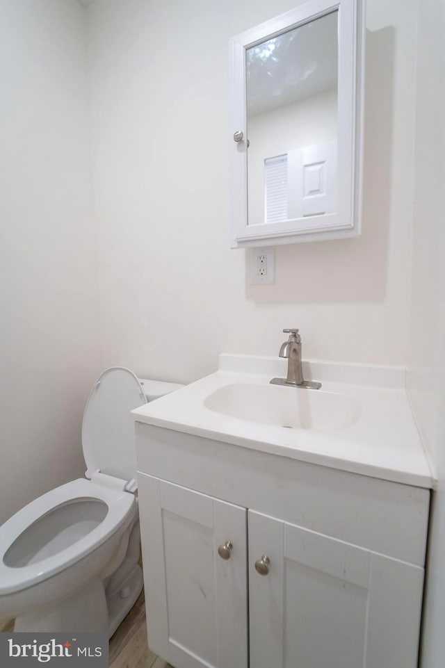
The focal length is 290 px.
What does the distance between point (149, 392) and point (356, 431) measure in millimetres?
756

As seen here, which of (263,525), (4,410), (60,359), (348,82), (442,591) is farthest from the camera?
(60,359)

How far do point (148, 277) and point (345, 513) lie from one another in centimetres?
107

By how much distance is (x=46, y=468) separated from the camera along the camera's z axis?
1.21 meters

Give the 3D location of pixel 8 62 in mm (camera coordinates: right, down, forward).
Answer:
(-756, -961, 1024)

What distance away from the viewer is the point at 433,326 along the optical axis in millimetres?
476

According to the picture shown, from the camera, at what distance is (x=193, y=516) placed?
68cm

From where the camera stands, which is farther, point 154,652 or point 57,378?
point 57,378

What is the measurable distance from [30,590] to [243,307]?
0.97m

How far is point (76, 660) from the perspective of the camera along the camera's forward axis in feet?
2.58

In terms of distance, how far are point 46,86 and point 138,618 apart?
2.02 m

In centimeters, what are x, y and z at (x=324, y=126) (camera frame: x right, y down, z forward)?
(29, -59, 83)

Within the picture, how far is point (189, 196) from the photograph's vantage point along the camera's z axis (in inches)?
43.7

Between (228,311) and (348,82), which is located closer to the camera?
(348,82)

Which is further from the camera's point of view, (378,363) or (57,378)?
(57,378)

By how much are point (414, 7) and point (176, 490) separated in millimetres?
1355

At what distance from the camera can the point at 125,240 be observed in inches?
51.0

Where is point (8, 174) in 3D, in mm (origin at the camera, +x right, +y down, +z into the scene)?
(-766, -573, 1038)

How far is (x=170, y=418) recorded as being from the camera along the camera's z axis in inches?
26.7

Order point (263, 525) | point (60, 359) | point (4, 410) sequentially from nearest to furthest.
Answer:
1. point (263, 525)
2. point (4, 410)
3. point (60, 359)

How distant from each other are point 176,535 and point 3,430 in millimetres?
776

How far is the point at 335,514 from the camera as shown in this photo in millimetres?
521

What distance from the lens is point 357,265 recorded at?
0.87m
